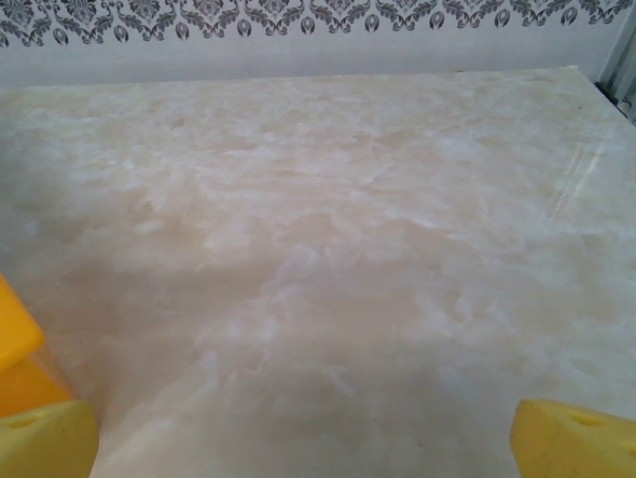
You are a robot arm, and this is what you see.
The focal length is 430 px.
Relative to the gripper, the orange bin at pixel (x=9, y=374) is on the left.
